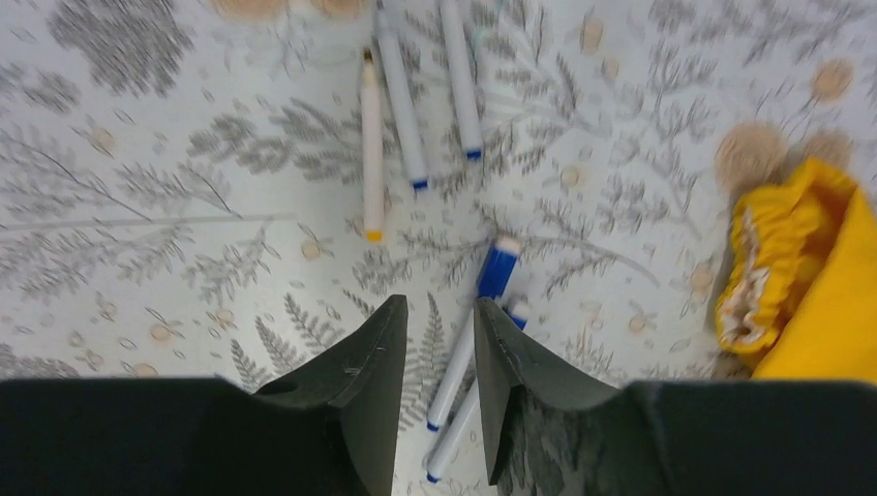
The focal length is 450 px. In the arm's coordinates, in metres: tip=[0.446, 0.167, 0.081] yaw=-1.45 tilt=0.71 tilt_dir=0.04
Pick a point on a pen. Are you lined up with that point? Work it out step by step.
Pen: at (388, 40)
Spot straight below the gripper: (431, 263)
Gap right in the picture ≈ -0.019 m
Gap up in the picture ≈ 0.106 m
Picture right, in the arm's axes = (cos(yaw), sin(yaw)) = (cos(-1.45), sin(-1.45)) = (0.121, -0.993)
Picture up, in the arm's axes = (-sin(yaw), cos(yaw)) = (0.993, 0.121)
Move = gap right × picture right + gap up × picture up = -0.019 × (0.121, -0.993) + 0.106 × (0.993, 0.121) = (0.103, 0.032) m
Goal = tip + move = (0.446, 0.167) + (0.103, 0.032) = (0.549, 0.199) m
Distance to move = √(0.103² + 0.032²) = 0.108 m
Lined up (within 0.02 m)? 0.108 ≥ 0.02, so no
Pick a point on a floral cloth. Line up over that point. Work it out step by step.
Floral cloth: at (190, 262)
Spot straight below the gripper: (431, 263)
Gap right in the picture ≈ -0.119 m
Gap up in the picture ≈ 0.003 m
Picture right, in the arm's axes = (cos(yaw), sin(yaw)) = (cos(-1.45), sin(-1.45)) = (0.121, -0.993)
Picture up, in the arm's axes = (-sin(yaw), cos(yaw)) = (0.993, 0.121)
Move = gap right × picture right + gap up × picture up = -0.119 × (0.121, -0.993) + 0.003 × (0.993, 0.121) = (-0.011, 0.119) m
Goal = tip + move = (0.446, 0.167) + (-0.011, 0.119) = (0.435, 0.286) m
Distance to move = √((-0.011)² + 0.119²) = 0.120 m
Lined up already (within 0.02 m)? 0.120 ≥ 0.02, so no
